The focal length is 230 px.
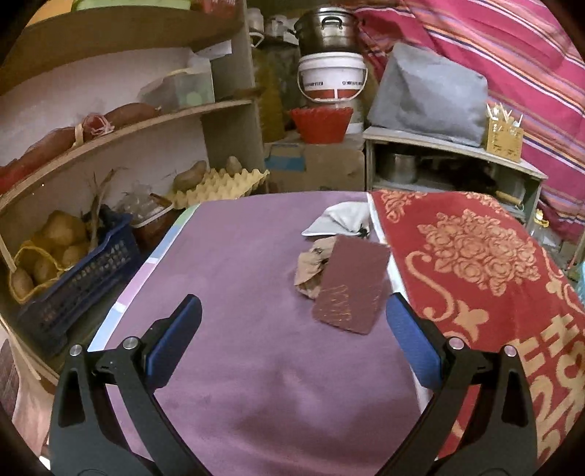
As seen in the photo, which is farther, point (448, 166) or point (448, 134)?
point (448, 166)

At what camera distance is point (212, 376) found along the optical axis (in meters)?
0.162

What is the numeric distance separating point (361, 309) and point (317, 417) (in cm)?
10.2

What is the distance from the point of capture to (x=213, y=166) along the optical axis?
86.1cm

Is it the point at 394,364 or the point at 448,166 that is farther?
the point at 448,166

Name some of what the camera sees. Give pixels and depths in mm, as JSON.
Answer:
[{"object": "purple cloth", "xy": [238, 264], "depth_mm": 291}, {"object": "egg tray", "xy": [219, 185], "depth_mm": 692}, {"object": "crumpled white wrapper", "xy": [338, 219], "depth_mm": 311}, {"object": "dark red card", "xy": [350, 286], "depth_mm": 190}, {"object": "crumpled brown paper", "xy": [311, 267], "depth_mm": 217}, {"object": "white bucket", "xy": [331, 78], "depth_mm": 748}]

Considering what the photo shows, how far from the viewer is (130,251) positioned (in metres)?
0.385

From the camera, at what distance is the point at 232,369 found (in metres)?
0.169

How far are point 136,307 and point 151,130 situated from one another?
0.610m

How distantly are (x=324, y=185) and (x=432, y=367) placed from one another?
2.292ft

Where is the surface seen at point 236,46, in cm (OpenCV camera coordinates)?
(-18.6, -62.0, 54.3)

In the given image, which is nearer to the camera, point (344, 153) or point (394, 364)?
point (394, 364)

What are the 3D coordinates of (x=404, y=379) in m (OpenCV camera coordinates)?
(0.093, 0.121, 0.142)

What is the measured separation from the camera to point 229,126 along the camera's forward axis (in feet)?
2.402

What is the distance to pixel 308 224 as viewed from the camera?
0.352 m

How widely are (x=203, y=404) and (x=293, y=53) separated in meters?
1.215

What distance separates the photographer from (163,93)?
443mm

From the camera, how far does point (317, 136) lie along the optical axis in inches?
28.16
